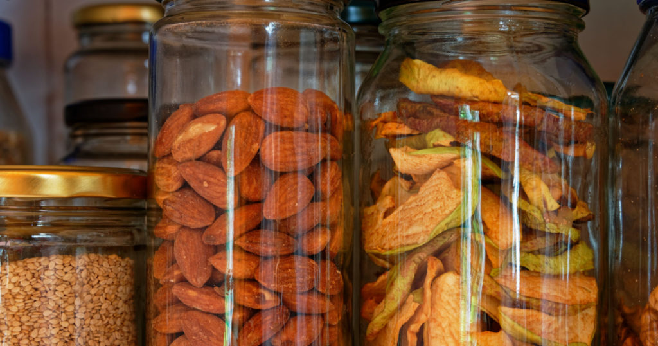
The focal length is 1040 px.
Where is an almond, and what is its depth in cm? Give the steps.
Pixel: (297, 150)
Edges: (261, 154), (338, 146)
Apparent size = √((338 - 261)² + (154 - 146)²) = 77 px
Physical size ≈ 2.5 cm
Depth = focal length · physical size / apparent size = 1040 · 2.5 / 77 = 33.8 cm
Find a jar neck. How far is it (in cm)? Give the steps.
Pixel: (114, 35)
Edges: (78, 37), (148, 34)
Apparent size = √((148 - 78)² + (37 - 34)²) = 70 px
Physical size ≈ 3.4 cm
Depth = focal length · physical size / apparent size = 1040 · 3.4 / 70 = 50.5 cm
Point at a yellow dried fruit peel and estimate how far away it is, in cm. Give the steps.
Pixel: (448, 81)
Edges: (400, 71), (506, 95)
Apparent size = √((506 - 400)² + (95 - 71)²) = 109 px
Physical size ≈ 3.5 cm
Depth = focal length · physical size / apparent size = 1040 · 3.5 / 109 = 33.4 cm
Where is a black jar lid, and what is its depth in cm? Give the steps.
Pixel: (106, 110)
Edges: (63, 113), (148, 109)
Apparent size = √((148 - 63)² + (113 - 109)²) = 85 px
Physical size ≈ 3.6 cm
Depth = focal length · physical size / apparent size = 1040 · 3.6 / 85 = 44.0 cm
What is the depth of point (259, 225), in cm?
32.2
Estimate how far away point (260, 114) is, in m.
0.324
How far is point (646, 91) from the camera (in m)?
0.345
